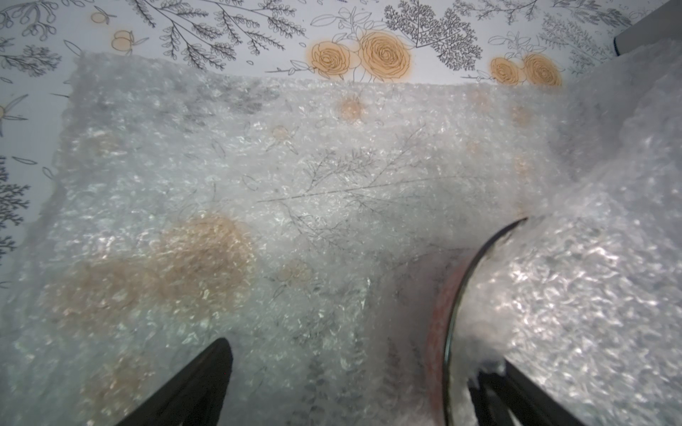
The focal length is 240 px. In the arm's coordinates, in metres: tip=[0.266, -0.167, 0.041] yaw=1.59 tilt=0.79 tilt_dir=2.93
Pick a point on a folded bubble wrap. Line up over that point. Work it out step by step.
Folded bubble wrap: at (295, 176)
Spot straight below the gripper: (332, 335)
Error right in the picture: about -0.022 m
Error up in the picture: about 0.078 m
Picture right, in the arm's axes = (cos(yaw), sin(yaw)) = (cos(1.59), sin(1.59)) = (-0.019, 1.000)
Picture up, in the arm's axes = (-sin(yaw), cos(yaw)) = (-1.000, -0.019)
Move = error right * picture right + error up * picture up = -0.022 * (-0.019, 1.000) + 0.078 * (-1.000, -0.019) = (-0.078, -0.023) m
Goal = tip + move = (0.266, -0.167) + (-0.078, -0.023) = (0.188, -0.190) m
Distance to move = sqrt((-0.078)^2 + (-0.023)^2) = 0.081 m
Already lined up (within 0.02 m)? 0.081 >= 0.02, so no
